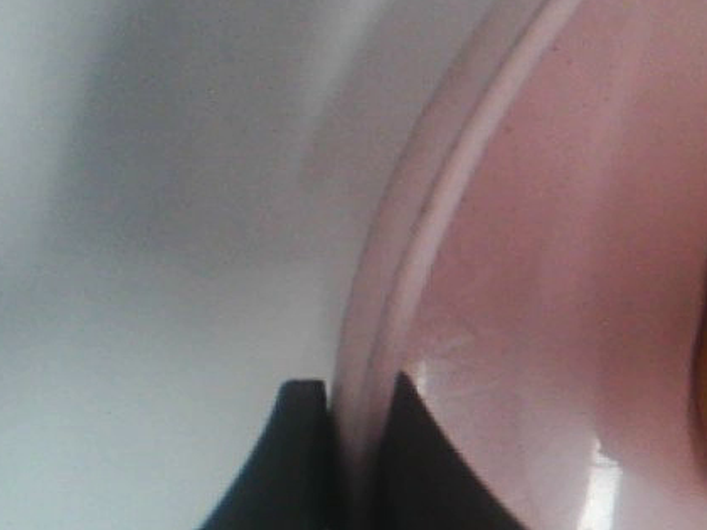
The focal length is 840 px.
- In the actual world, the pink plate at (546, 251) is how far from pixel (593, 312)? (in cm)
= 1.4
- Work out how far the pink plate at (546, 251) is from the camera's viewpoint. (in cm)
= 12.2
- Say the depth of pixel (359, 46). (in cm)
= 16.3
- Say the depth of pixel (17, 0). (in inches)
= 5.2
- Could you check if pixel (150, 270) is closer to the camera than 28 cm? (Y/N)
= Y
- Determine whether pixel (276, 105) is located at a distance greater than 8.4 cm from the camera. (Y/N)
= Y
